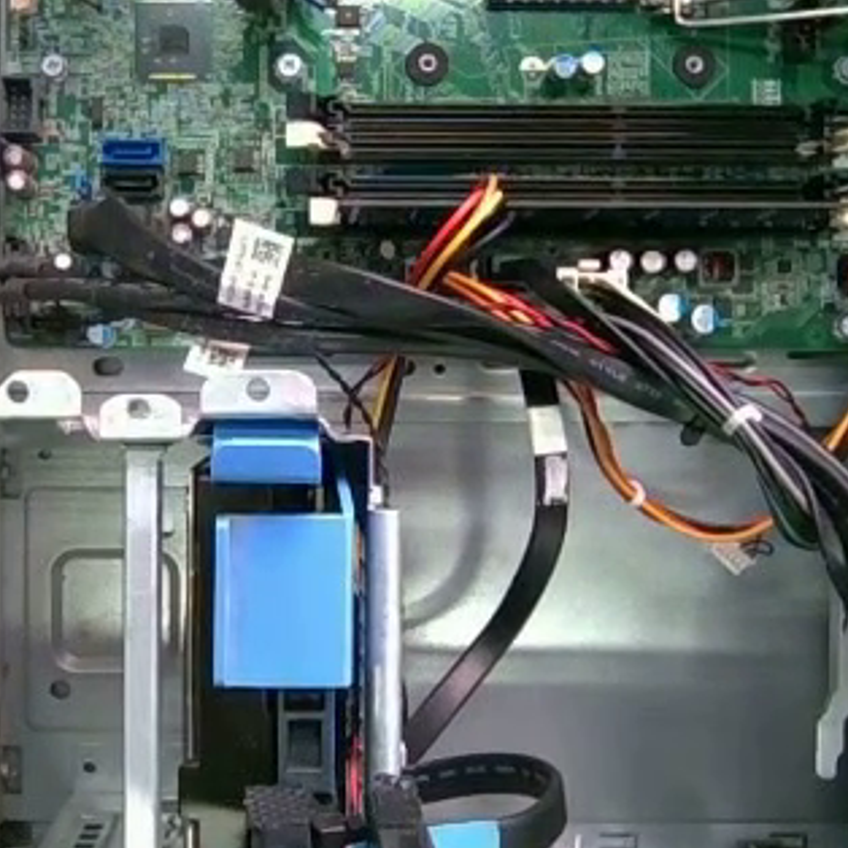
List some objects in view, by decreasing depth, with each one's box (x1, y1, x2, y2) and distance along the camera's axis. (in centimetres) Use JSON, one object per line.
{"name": "black RAM slot", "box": [319, 103, 837, 170], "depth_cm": 29.2}
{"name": "black cable bundle", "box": [402, 373, 570, 764], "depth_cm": 26.0}
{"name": "blue plastic latch", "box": [213, 481, 354, 689], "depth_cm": 16.1}
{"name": "blue plastic latch", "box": [211, 421, 324, 486], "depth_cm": 15.7}

